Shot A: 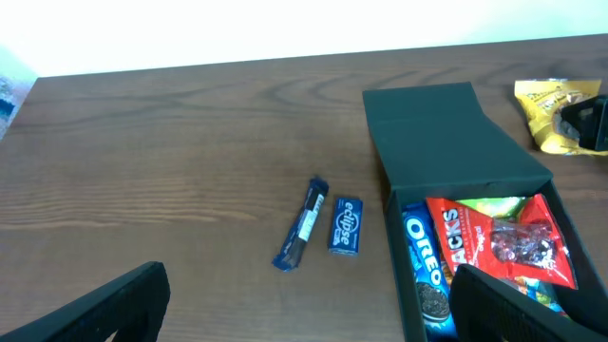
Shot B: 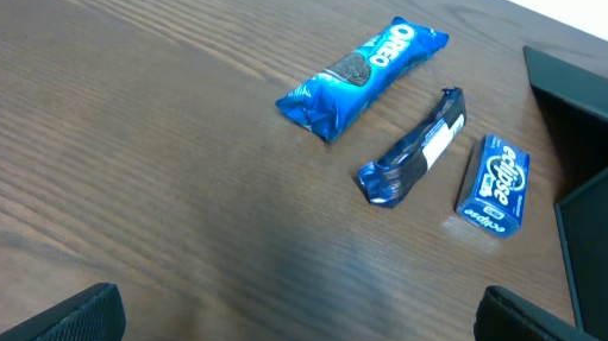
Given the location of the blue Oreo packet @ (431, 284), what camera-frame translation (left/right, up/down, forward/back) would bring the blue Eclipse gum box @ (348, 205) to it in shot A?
Right 8.8 cm; down 8.5 cm; back 7.9 cm.
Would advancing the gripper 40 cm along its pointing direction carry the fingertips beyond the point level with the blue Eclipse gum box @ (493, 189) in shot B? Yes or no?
Yes.
